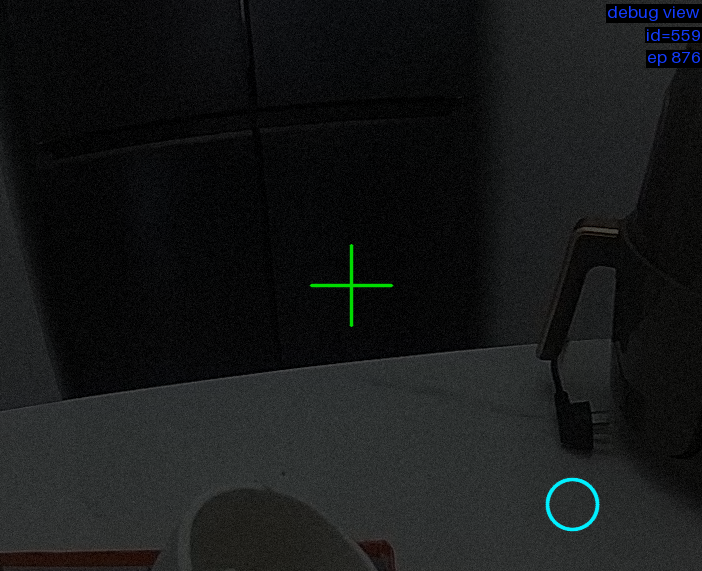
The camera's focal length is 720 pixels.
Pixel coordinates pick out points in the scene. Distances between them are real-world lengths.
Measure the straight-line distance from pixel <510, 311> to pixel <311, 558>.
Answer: roughly 1382 millimetres
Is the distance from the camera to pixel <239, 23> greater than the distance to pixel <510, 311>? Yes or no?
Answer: no
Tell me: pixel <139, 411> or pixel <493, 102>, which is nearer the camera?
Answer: pixel <139, 411>
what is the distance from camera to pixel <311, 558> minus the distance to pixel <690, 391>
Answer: roughly -310 millimetres
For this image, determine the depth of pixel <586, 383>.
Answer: roughly 580 millimetres
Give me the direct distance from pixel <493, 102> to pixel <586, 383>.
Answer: roughly 923 millimetres
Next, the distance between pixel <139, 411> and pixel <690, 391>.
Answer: roughly 425 millimetres
